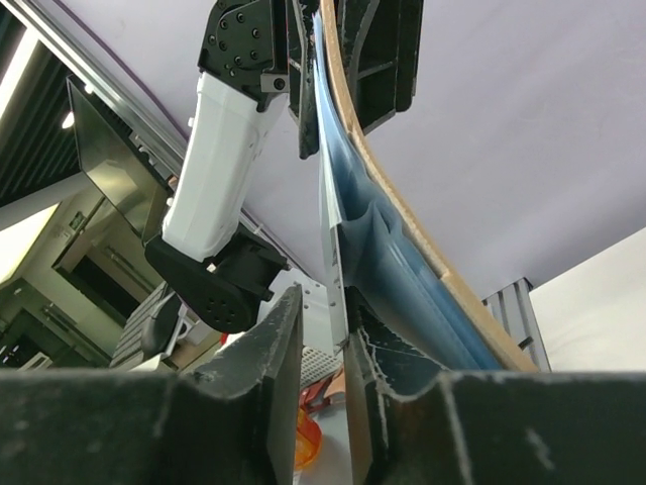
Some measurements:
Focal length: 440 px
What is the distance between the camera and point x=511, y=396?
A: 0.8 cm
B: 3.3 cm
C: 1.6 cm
B: 3.3 cm
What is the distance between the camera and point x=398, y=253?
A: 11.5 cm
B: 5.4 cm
A: 11.5 cm
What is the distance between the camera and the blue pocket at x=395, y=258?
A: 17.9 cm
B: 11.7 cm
B: 11.7 cm
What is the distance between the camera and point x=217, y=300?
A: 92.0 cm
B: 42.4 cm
B: 42.4 cm
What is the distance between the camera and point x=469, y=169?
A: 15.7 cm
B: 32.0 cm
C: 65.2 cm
C: 65.2 cm
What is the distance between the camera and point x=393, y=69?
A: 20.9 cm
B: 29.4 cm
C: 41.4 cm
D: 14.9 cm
A: 20.9 cm
